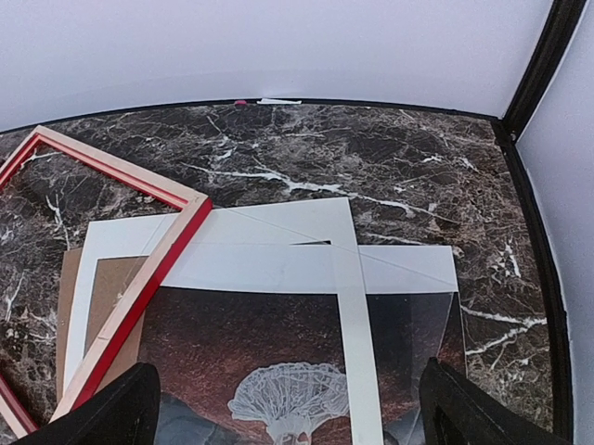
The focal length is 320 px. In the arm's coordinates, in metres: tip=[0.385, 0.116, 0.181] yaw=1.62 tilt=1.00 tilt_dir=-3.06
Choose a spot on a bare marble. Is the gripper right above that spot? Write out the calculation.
Bare marble: pixel (423, 176)
Where the gripper would land: (300, 394)
Offset right in the image ~ 0.146 m
Offset up in the image ~ 0.222 m
Image right, in the arm's axes = (cos(yaw), sin(yaw)) = (cos(1.62), sin(1.62)) = (-0.049, 0.999)
Image up, in the arm's axes = (-sin(yaw), cos(yaw)) = (-0.999, -0.049)
Move = offset right * image right + offset up * image up = 0.146 * (-0.049, 0.999) + 0.222 * (-0.999, -0.049) = (-0.229, 0.135) m
Goal = tip + move = (0.385, 0.116) + (-0.229, 0.135) = (0.156, 0.251) m
Distance to move = sqrt((-0.229)**2 + 0.135**2) = 0.266 m
Lined up (within 0.02 m)? 0.266 >= 0.02, so no
